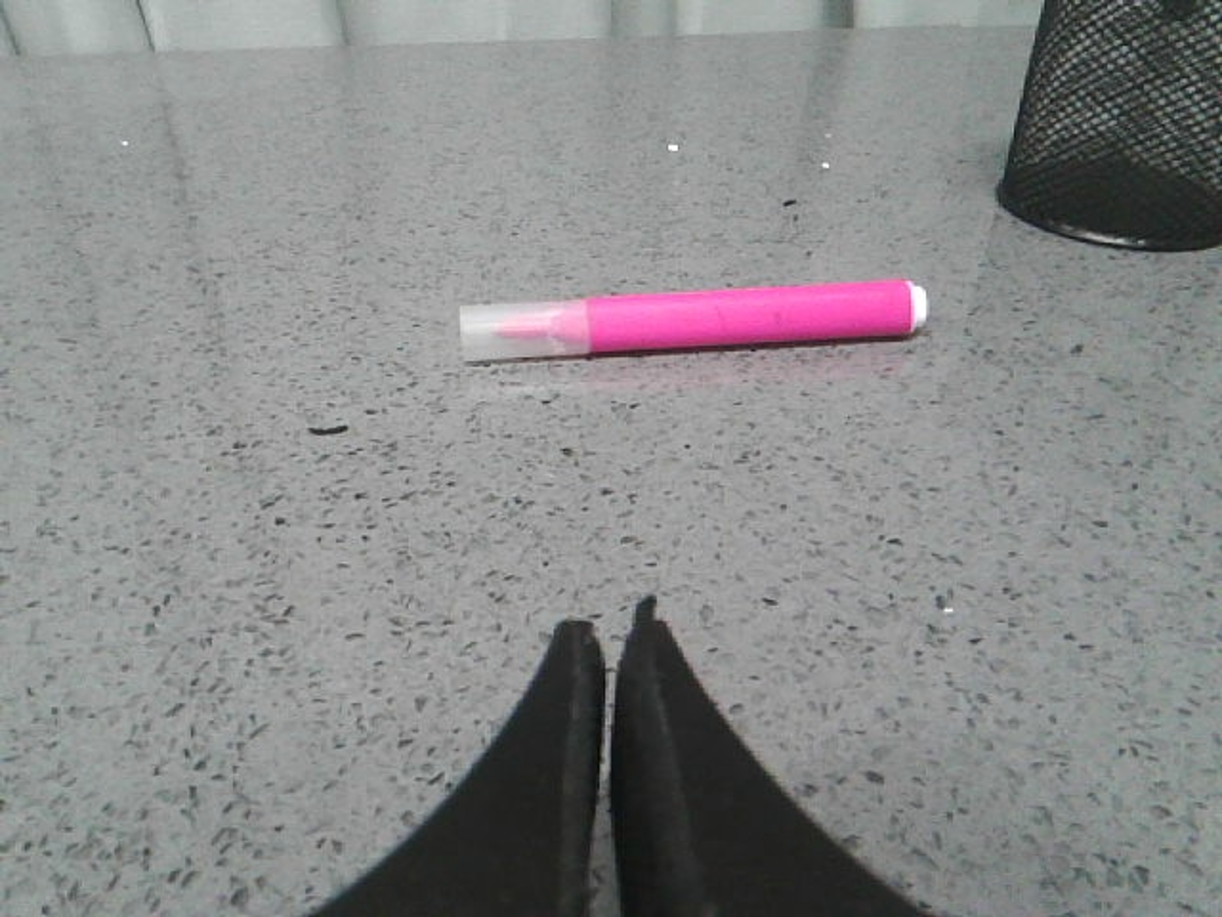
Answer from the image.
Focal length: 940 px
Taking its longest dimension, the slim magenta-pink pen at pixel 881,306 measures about 131 mm.
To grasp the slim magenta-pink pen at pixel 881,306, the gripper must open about 15 mm.
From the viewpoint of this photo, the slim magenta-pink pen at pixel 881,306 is 264 mm away.
